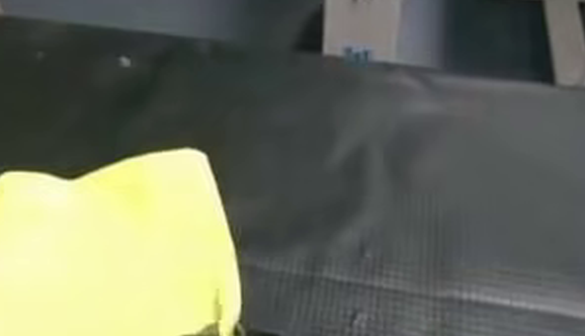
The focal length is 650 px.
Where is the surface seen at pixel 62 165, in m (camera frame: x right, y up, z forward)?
(-0.105, 0.001, 0.285)

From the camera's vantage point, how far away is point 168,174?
0.881ft

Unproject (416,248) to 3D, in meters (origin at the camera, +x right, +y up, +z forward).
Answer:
(0.046, -0.031, 0.256)

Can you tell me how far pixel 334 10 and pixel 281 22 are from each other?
77.9 cm

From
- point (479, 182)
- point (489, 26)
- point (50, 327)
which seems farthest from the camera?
point (489, 26)

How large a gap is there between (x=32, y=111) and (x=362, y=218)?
0.557 feet

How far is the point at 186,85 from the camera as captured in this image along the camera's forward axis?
0.322 m

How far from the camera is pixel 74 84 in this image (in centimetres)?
32.4

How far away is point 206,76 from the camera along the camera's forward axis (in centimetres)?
32.7

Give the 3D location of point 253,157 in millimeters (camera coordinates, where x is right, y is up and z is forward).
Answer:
(-18, 5, 289)

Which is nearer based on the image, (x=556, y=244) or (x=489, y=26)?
(x=556, y=244)

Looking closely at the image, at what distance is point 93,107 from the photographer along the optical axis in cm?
31.1

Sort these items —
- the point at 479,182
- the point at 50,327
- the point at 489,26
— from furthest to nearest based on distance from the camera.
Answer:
1. the point at 489,26
2. the point at 479,182
3. the point at 50,327

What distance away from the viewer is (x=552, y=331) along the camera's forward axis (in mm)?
234

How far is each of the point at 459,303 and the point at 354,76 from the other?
5.07 inches

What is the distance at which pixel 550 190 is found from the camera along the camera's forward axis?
27.6 centimetres

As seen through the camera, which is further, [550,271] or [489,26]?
[489,26]

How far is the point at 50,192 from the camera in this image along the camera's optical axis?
26.1 cm

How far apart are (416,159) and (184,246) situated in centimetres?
10.6

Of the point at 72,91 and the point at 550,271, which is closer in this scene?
the point at 550,271

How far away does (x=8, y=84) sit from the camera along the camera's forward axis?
0.325m

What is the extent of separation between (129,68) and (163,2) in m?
1.635
